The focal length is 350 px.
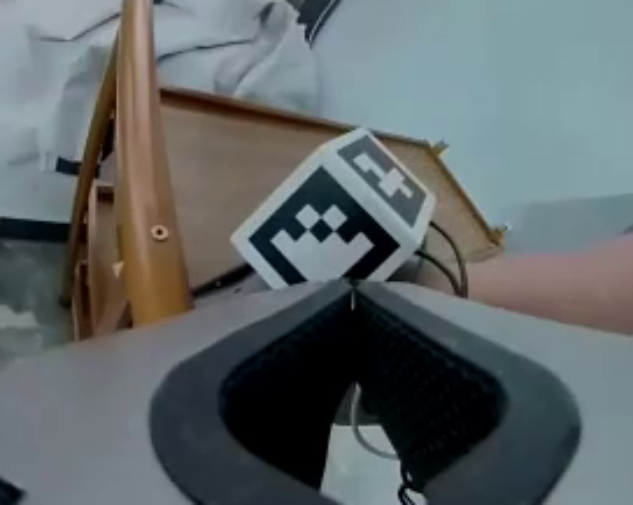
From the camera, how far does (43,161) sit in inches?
20.50

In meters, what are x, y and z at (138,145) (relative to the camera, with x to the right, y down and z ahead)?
(-0.103, -0.055, 0.184)

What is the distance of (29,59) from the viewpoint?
0.500m

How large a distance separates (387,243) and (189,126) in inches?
12.66

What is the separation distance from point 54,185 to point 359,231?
2.036 feet

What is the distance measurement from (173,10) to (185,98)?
39.9 cm

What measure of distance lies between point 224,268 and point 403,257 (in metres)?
0.221

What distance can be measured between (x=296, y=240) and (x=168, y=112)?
11.95 inches

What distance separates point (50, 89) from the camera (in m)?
0.523

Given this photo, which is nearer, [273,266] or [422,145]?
[273,266]

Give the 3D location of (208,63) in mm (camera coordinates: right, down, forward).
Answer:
(-216, -343, 588)

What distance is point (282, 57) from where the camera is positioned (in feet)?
2.025

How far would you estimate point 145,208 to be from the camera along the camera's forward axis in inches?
6.83

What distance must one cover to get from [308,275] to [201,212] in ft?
0.719

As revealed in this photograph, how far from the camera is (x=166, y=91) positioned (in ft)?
1.210

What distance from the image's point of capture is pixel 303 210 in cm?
16.1

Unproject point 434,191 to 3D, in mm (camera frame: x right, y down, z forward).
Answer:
(227, -108, 658)

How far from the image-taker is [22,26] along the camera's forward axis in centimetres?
47.4

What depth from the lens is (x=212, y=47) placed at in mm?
609
